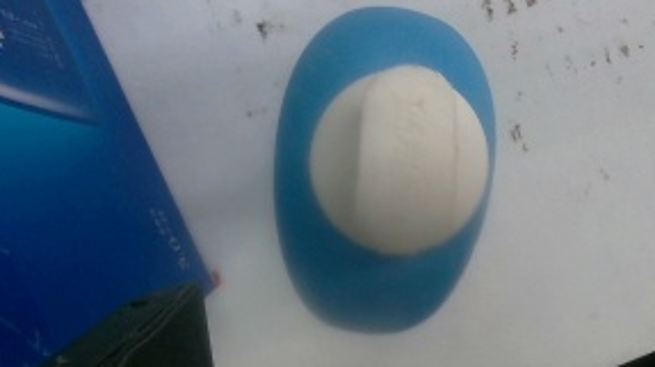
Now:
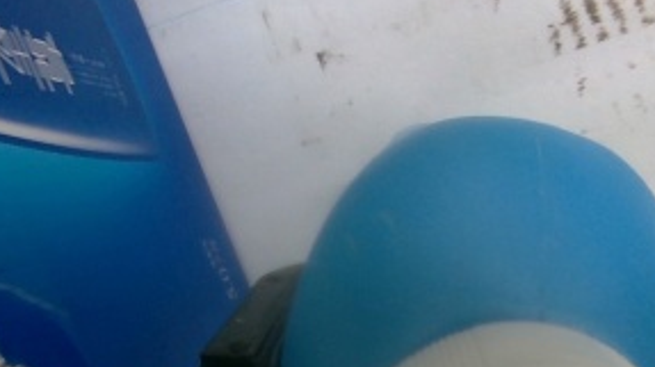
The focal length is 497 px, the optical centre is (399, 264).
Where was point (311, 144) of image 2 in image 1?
[257, 115]
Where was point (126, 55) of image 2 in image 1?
[60, 22]
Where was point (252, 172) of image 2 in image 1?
[198, 144]
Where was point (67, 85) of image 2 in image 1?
out of view
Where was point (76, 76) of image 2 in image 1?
[6, 31]
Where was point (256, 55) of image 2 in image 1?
[196, 27]
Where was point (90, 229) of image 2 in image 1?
[28, 177]
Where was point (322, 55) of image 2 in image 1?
[263, 26]
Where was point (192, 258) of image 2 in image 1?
[140, 224]
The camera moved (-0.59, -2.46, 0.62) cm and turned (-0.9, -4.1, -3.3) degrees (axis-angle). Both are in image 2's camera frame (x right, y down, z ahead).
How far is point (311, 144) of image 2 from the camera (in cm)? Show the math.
In image 1: (257, 115)
Lens distortion: small
Without the rotation = (257, 115) rotated by (0.9, 4.1, 3.3) degrees = (303, 102)
Disparity in y = 102 - 144 = -42 px
Pixels from centre = 102 - 264 = -162 px
Depth = (focal length · move down - pixels from centre · move ahead) / disparity = (497 · (-2.46) - (-162) · 0.62) / (-42) = (-1222.62 - (-100.44)) / (-42) = -1122.18 / (-42) = 26.7 cm
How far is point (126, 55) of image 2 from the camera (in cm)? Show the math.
In image 1: (60, 22)
Lens distortion: small
Without the rotation = (60, 22) rotated by (0.9, 4.1, 3.3) degrees = (121, 6)
Disparity in y = 6 - 55 = -49 px
Pixels from centre = 6 - 264 = -258 px
Depth = (focal length · move down - pixels from centre · move ahead) / disparity = (497 · (-2.46) - (-258) · 0.62) / (-49) = (-1222.62 - (-159.96)) / (-49) = -1062.66 / (-49) = 21.7 cm
